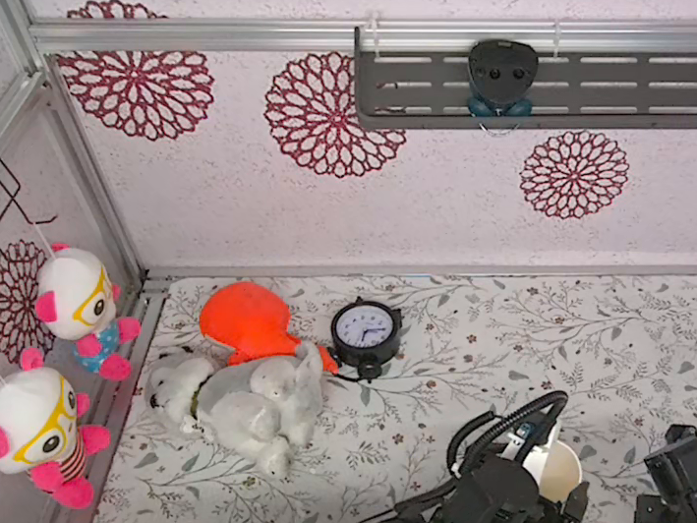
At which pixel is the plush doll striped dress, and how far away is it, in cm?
(29, 421), 81.6 cm
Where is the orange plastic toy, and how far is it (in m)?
(252, 319), 1.081 m
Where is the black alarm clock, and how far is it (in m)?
(367, 333), 1.118 m
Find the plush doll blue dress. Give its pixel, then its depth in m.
(77, 298), 0.958 m
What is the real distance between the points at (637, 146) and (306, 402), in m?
0.62
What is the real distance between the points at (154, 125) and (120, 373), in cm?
36.2
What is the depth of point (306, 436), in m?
1.01
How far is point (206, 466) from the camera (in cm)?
100.8
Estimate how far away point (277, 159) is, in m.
1.12
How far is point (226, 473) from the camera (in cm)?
100.2
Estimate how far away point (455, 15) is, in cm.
94.6
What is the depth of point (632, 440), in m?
1.03
